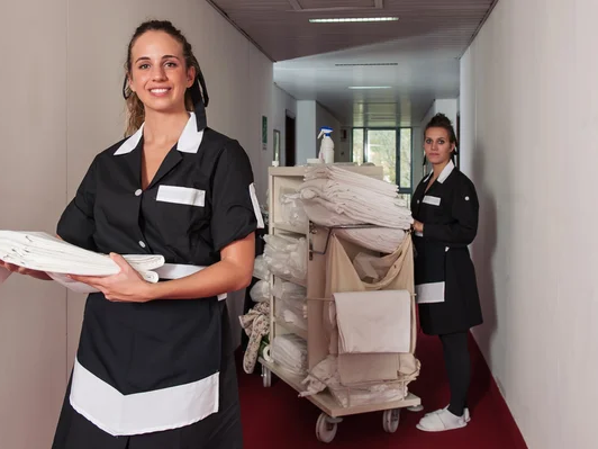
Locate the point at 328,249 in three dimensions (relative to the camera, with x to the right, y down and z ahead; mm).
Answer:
(132, 110, 2976)

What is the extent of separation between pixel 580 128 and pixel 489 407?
2038 mm

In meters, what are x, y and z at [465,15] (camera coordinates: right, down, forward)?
(1.08, -1.35, 4.34)

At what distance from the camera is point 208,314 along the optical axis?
1465 millimetres

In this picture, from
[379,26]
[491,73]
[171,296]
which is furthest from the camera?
[379,26]

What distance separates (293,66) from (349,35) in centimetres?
169

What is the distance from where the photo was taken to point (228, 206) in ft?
4.69

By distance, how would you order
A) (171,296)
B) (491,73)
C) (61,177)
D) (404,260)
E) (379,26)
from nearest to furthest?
(171,296)
(61,177)
(404,260)
(491,73)
(379,26)

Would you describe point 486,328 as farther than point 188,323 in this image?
Yes

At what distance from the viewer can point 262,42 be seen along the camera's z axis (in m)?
5.25

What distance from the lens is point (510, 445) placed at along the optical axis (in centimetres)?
306

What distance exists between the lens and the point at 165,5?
3.18 m

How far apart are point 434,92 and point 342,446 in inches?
276

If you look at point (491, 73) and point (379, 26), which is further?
point (379, 26)

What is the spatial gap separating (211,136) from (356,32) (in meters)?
3.82

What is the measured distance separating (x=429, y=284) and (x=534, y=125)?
0.90 meters

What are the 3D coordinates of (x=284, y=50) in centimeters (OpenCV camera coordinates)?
(-12, -146, 562)

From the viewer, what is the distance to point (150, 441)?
1390 millimetres

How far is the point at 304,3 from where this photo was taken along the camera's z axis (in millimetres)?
4080

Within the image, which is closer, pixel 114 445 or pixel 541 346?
pixel 114 445

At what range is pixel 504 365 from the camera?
11.3 ft

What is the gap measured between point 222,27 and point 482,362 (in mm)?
2721

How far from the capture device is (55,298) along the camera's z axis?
218cm
